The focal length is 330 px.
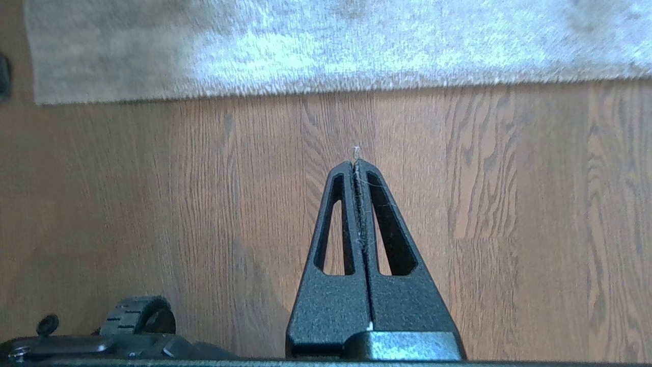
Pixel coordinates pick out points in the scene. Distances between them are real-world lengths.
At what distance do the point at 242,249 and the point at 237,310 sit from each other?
112 mm

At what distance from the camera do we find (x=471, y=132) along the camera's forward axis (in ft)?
1.885

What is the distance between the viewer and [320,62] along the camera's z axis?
1.867 ft

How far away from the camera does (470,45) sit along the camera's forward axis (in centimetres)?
56.5

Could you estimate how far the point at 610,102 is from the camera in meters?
0.573

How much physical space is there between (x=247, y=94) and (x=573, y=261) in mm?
650

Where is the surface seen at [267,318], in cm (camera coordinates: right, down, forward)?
(-10.8, 24.4, 59.6)

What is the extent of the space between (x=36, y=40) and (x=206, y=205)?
0.416m

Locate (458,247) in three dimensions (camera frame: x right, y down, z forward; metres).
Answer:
(0.231, 0.112, 0.578)

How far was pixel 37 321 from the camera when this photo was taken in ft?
2.014

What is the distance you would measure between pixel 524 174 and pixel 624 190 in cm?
18.6

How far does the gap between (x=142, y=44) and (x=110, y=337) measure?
0.470 metres

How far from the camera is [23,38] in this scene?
0.585 m

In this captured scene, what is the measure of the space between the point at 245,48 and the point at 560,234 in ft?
2.112

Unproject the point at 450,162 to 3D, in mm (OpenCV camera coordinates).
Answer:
(217, -38, 576)

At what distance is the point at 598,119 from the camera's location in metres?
0.574

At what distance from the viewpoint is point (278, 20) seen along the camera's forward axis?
568 millimetres

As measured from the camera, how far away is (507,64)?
565 mm
